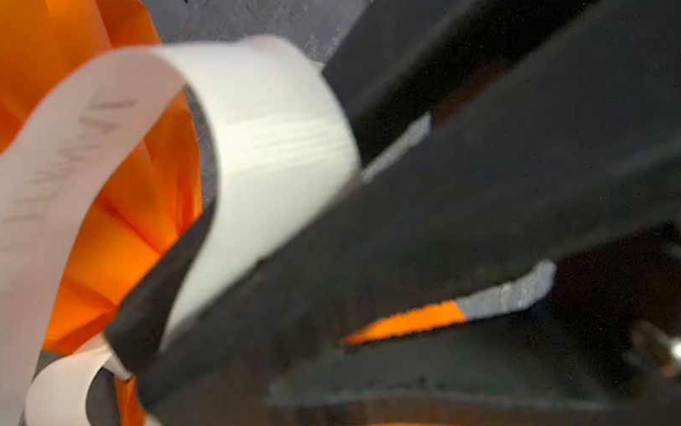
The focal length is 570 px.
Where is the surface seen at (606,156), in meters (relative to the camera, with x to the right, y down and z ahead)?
(0.022, -0.005, 0.057)

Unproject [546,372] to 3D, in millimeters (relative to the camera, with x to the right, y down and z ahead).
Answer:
(27, 20, 89)

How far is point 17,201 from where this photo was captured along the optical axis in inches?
3.62

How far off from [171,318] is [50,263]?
0.05 metres

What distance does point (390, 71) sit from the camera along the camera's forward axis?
0.07 meters

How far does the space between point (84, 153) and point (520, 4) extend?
0.07 m

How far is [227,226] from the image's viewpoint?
0.06m

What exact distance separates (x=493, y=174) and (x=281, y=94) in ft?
0.08

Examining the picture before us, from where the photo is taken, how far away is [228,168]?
0.199 ft

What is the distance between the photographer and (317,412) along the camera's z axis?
0.07 metres

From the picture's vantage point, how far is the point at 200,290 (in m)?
0.07

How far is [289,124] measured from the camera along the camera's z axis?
2.53 inches

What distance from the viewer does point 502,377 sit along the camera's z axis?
0.283ft

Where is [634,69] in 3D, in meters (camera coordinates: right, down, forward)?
(0.025, -0.012, 0.059)

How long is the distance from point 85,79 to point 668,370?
0.08 meters

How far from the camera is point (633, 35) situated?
6.1 cm

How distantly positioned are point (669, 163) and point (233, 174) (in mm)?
39
